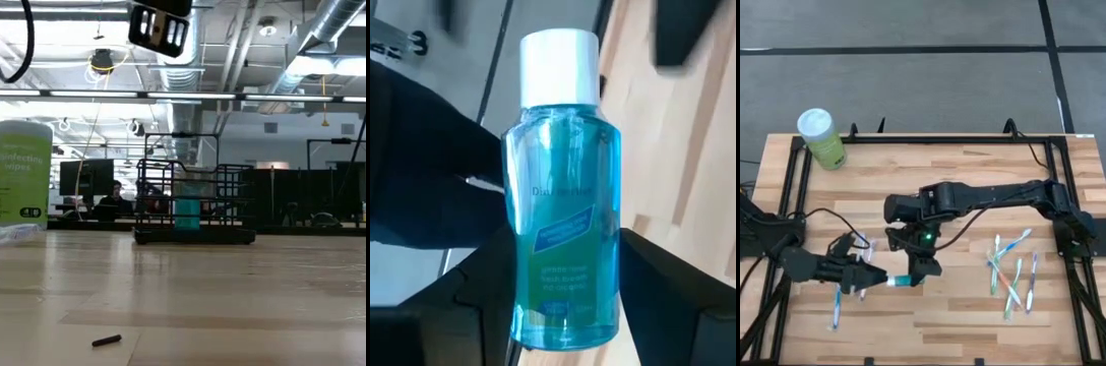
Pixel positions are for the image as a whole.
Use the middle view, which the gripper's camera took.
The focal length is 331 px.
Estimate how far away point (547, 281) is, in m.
0.088
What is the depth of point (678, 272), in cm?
7.3
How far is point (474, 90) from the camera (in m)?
2.073
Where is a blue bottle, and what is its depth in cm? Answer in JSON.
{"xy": [560, 193], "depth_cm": 8.6}
